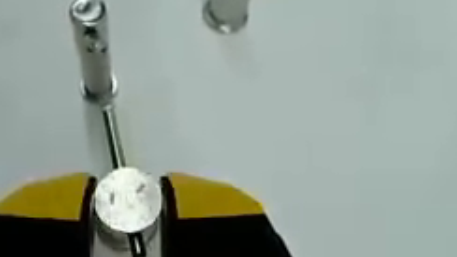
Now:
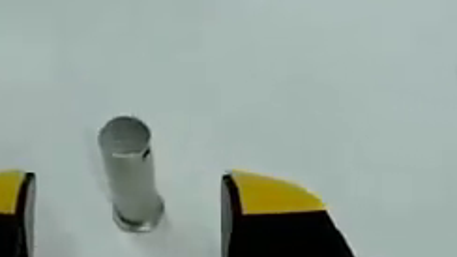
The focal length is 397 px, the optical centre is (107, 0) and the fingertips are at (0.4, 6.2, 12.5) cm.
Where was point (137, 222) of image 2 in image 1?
[221, 21]
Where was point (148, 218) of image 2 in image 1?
[232, 22]
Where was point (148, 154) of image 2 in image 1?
out of view
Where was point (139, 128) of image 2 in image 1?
out of view
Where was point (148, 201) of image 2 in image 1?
[240, 6]
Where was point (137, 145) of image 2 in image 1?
out of view
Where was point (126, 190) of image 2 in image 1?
out of view
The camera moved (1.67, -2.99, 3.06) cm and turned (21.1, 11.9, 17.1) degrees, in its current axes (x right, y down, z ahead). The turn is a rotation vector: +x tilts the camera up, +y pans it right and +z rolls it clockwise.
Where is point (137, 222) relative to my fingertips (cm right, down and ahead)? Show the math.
Same point in image 1: (221, 21)
Lens distortion: too large to triangulate
Depth by eye ≈ 16.2 cm
Right of the camera ≈ 1.4 cm
Down from the camera ≈ 10.2 cm
Offset = (right, down, depth) − fingertips = (1.4, 10.2, 16.2) − (0.4, 6.2, 12.5) = (1.0, 4.0, 3.7) cm
Between the fingers? no
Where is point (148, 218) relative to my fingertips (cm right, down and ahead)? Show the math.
Same point in image 1: (232, 22)
Lens distortion: too large to triangulate
Depth by eye ≈ 16.2 cm
Right of the camera ≈ 1.9 cm
Down from the camera ≈ 10.0 cm
Offset = (right, down, depth) − fingertips = (1.9, 10.0, 16.2) − (0.4, 6.2, 12.5) = (1.5, 3.8, 3.7) cm
Between the fingers? no
